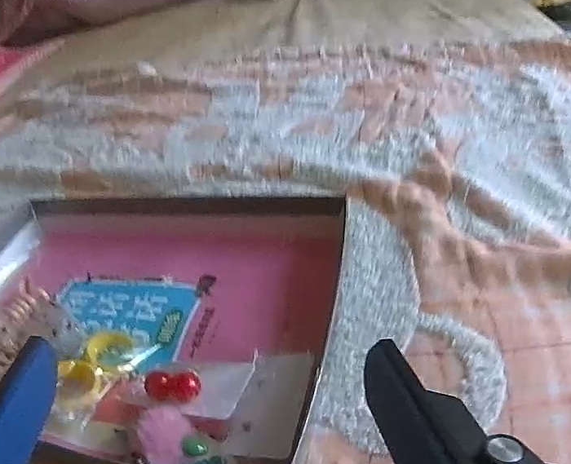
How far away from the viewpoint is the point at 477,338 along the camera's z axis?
28.4 cm

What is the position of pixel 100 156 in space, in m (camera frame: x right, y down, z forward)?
(-0.217, -0.089, 0.559)

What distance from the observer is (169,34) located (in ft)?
3.320

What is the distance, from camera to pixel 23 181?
1.766ft

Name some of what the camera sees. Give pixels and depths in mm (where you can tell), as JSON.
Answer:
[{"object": "pink fluffy hair clip", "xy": [165, 436], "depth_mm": 227}, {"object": "shallow box", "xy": [320, 326]}]

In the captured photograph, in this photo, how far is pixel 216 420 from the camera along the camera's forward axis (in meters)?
0.263

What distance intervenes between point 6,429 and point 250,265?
0.291 meters

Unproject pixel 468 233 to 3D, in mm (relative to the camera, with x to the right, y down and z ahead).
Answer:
(139, 2, 362)

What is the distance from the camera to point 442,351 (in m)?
0.283

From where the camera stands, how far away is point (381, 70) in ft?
2.117

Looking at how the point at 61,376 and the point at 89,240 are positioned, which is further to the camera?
the point at 89,240

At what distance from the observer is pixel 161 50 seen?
0.919 metres

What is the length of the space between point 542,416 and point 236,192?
1.038 feet

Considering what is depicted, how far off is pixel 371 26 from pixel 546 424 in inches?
29.61

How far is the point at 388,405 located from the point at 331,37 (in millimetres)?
782

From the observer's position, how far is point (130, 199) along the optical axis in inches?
16.26

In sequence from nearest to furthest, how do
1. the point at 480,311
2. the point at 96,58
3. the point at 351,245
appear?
the point at 480,311 → the point at 351,245 → the point at 96,58

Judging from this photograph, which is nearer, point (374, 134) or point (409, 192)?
point (409, 192)
